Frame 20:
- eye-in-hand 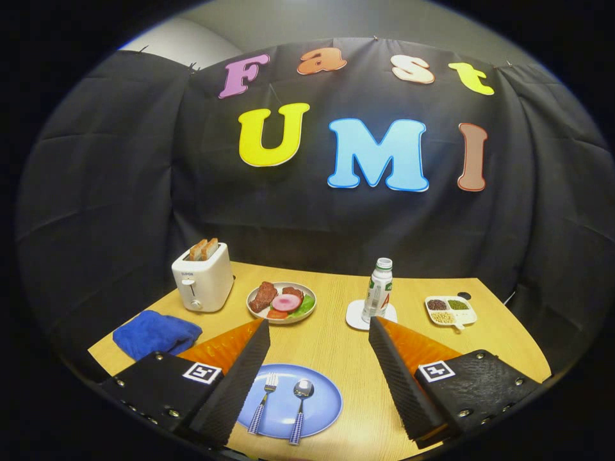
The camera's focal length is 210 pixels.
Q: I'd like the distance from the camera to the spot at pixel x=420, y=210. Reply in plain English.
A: About 66.2 cm.
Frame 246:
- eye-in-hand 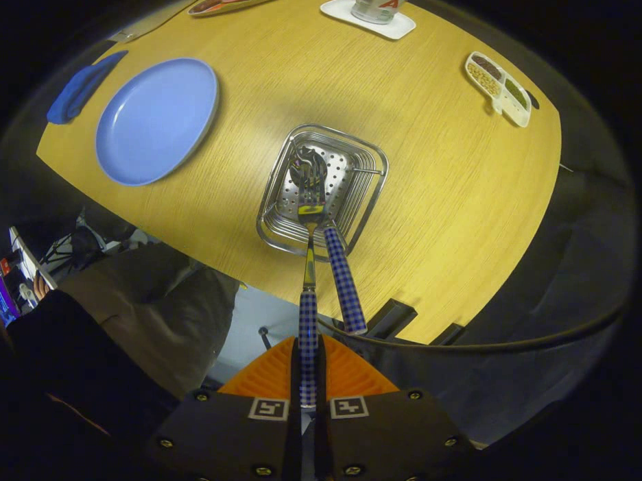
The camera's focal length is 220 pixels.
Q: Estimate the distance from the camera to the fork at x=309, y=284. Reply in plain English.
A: Somewhere near 14.7 cm.
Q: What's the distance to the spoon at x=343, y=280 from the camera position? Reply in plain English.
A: Somewhere near 14.8 cm.
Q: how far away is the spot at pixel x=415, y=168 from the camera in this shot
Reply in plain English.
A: Estimated at 24.1 cm.
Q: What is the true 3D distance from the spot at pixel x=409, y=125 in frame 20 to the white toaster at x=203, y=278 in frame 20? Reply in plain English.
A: Just about 86.2 cm.
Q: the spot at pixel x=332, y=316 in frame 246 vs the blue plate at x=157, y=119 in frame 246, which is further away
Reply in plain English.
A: The spot at pixel x=332, y=316 in frame 246 is the more distant one.
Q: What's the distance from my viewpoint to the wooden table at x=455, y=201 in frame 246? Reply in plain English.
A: The wooden table at x=455, y=201 in frame 246 sits about 25.8 cm away.
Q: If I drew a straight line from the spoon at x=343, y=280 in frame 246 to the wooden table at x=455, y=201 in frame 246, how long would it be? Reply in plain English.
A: They're about 21.8 cm apart.
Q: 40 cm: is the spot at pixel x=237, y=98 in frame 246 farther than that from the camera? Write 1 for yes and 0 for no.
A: 0
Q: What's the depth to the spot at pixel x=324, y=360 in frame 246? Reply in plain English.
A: The depth is 10.2 cm.
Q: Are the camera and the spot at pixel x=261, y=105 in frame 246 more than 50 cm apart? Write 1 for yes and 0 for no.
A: 0
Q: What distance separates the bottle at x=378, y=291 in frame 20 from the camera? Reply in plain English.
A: Somewhere near 45.3 cm.
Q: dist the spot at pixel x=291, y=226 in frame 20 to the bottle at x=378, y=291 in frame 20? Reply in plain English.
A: That's roughly 47.0 cm.
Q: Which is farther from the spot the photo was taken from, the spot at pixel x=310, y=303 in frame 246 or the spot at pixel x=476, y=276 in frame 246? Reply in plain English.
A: The spot at pixel x=476, y=276 in frame 246 is further.
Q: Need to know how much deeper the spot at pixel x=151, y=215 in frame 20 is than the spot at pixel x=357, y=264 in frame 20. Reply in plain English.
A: My estimate is 15.5 cm.
